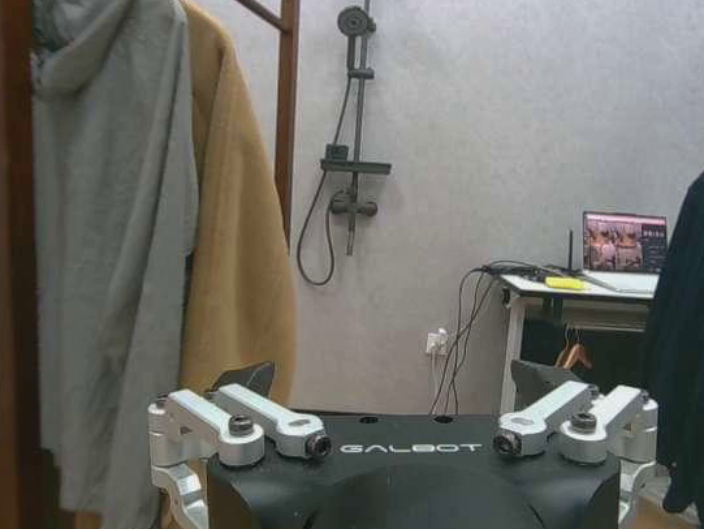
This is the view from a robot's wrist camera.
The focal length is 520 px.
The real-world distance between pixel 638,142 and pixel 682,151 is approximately 19 centimetres.
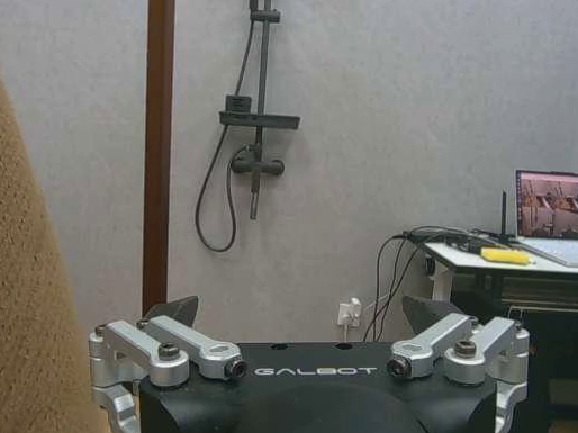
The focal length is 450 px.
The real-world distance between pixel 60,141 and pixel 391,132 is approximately 125 centimetres.
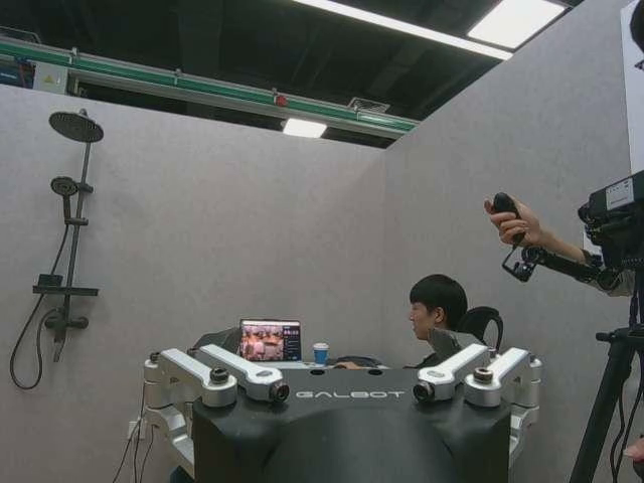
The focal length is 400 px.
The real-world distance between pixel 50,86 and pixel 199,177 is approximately 238 centimetres.
